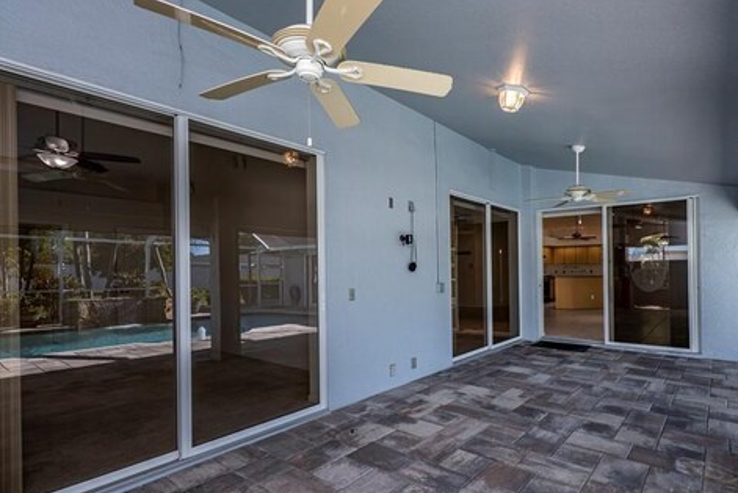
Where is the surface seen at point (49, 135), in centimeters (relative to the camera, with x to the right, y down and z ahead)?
(-187, -64, 267)

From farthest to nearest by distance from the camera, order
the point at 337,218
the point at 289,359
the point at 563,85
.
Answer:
1. the point at 289,359
2. the point at 337,218
3. the point at 563,85

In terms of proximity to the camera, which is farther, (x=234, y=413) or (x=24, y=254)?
(x=234, y=413)

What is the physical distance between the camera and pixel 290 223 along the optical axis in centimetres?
382

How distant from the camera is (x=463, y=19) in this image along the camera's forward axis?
243 cm

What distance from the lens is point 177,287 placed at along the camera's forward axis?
9.07 ft

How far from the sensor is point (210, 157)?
3228 mm

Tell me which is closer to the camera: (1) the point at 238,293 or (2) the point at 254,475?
(2) the point at 254,475

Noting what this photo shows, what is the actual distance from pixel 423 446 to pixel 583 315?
8.06m

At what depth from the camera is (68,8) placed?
245 cm

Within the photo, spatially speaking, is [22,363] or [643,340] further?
[643,340]

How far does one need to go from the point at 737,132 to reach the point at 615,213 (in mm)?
2646

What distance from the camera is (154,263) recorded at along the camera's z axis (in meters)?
3.17

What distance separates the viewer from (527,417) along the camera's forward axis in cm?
317

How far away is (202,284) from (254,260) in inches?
45.6

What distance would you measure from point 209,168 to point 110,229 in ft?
3.48

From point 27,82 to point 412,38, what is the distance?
2.17 m

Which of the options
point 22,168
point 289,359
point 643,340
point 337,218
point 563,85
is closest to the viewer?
point 22,168

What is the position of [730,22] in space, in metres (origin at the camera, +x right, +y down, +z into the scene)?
(1.79, -1.10, 1.89)

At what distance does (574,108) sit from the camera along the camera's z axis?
344cm

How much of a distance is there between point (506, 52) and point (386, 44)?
833 millimetres

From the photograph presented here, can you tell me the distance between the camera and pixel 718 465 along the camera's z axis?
225 centimetres

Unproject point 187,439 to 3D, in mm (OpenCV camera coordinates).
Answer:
(-1167, 1270, 2712)
